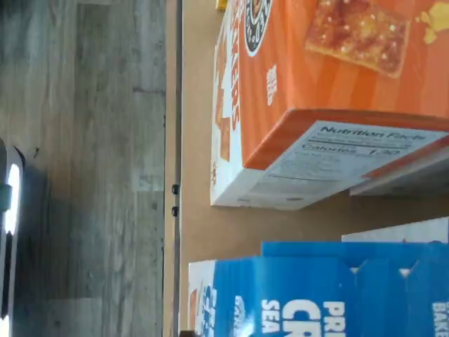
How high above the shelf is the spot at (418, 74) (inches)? about 8.3 in
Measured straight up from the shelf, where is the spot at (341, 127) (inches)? about 7.8 in
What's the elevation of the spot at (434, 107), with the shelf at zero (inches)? about 8.3 in
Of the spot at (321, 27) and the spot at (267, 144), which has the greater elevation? the spot at (321, 27)
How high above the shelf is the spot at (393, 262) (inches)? about 8.4 in
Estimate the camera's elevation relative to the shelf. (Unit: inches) about 13.1 in
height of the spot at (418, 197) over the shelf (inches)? about 0.0 in
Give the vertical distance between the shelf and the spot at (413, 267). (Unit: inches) about 8.4 in
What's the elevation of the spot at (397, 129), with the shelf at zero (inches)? about 7.9 in
